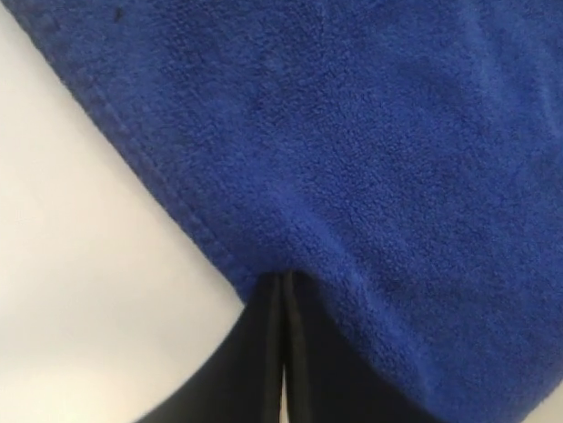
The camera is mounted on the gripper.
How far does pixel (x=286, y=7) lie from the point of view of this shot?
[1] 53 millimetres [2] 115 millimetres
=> [2] 115 millimetres
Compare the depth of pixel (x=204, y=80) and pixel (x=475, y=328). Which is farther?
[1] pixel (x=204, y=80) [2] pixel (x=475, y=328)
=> [2] pixel (x=475, y=328)
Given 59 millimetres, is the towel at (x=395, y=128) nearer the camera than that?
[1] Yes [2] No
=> [2] No
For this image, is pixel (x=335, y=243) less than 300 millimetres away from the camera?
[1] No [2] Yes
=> [2] Yes
